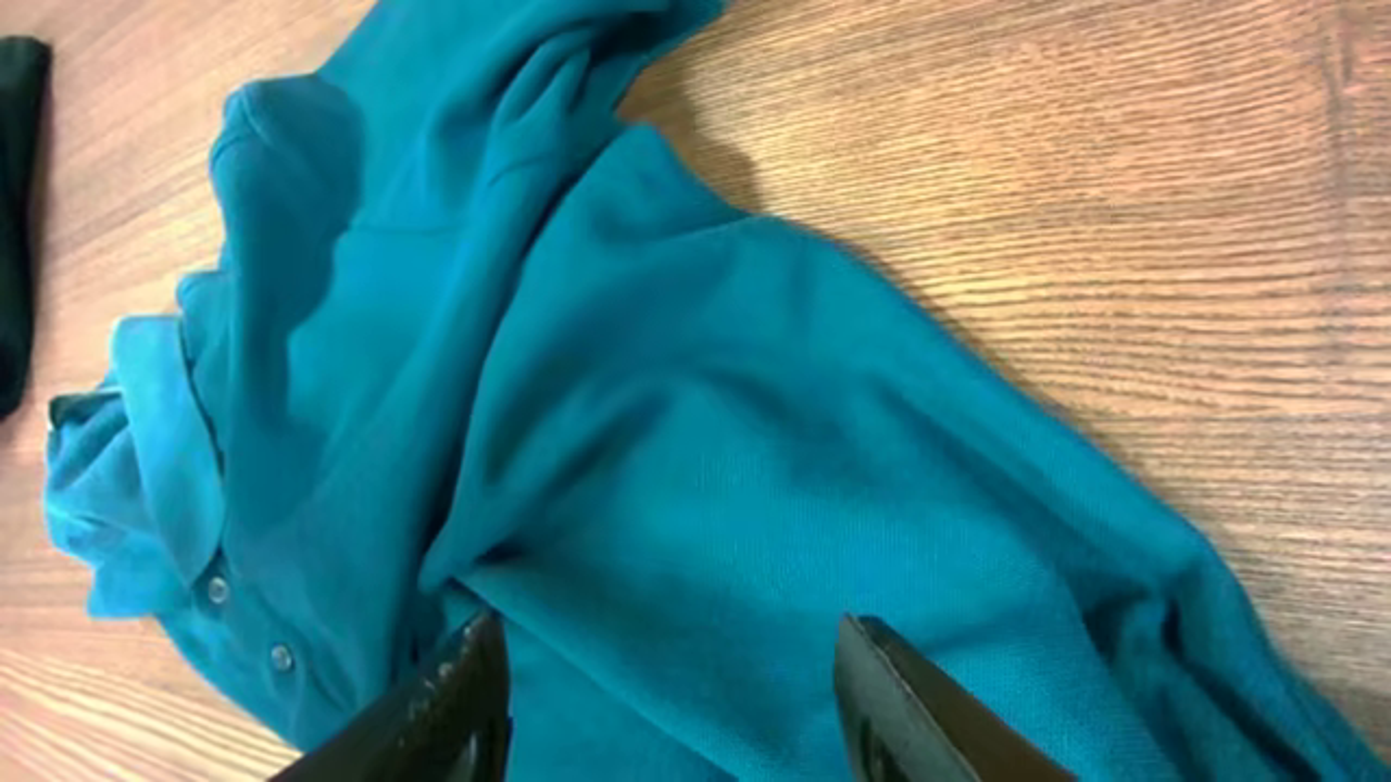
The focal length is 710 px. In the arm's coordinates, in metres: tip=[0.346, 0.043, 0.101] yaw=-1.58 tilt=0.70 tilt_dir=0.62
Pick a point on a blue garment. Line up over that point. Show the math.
Blue garment: at (524, 389)
Where the gripper would land: (850, 569)
Gap right in the image ≈ -0.087 m
Gap up in the image ≈ 0.047 m
Image right, in the arm's axes = (cos(yaw), sin(yaw)) = (cos(-1.58), sin(-1.58)) = (-0.009, -1.000)
Image up, in the arm's axes = (-sin(yaw), cos(yaw)) = (1.000, -0.009)
Move = gap right × image right + gap up × image up = -0.087 × (-0.009, -1.000) + 0.047 × (1.000, -0.009) = (0.048, 0.087) m
New position = tip + move = (0.346, 0.043) + (0.048, 0.087) = (0.394, 0.130) m
Length of the move = √(0.048² + 0.087²) = 0.099 m
Lined up to begin with (within 0.02 m)? 0.099 ≥ 0.02, so no
